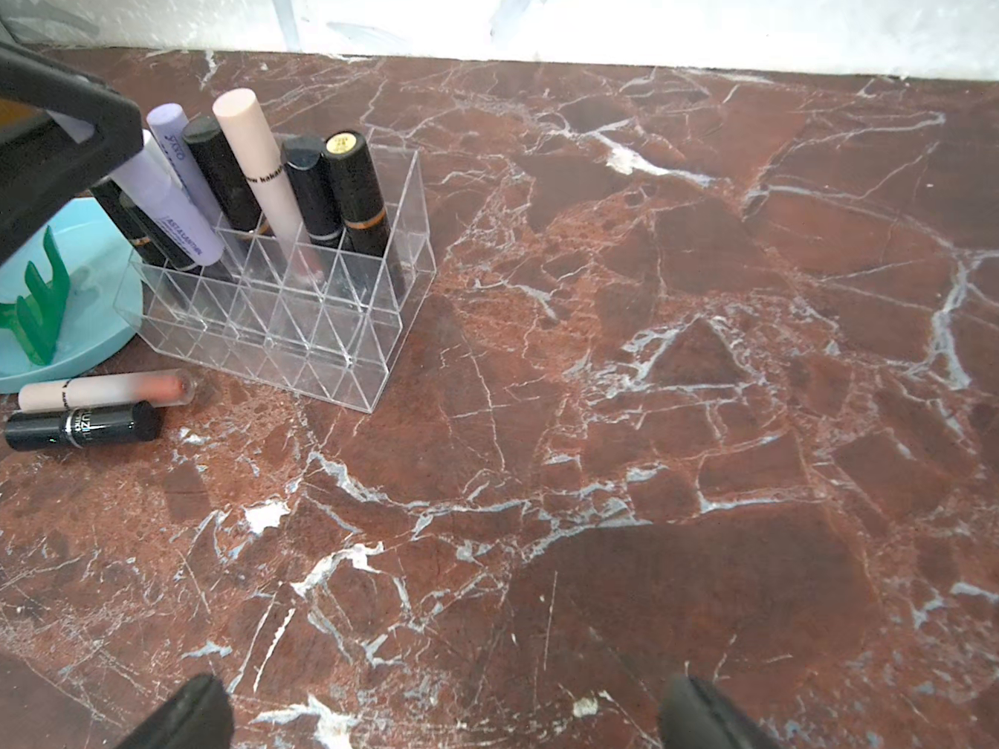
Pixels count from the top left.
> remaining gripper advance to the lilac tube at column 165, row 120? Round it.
0.19 m along the approach axis.
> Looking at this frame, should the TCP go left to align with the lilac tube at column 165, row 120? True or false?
true
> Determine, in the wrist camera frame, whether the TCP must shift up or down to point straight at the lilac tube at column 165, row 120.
Move up in the image.
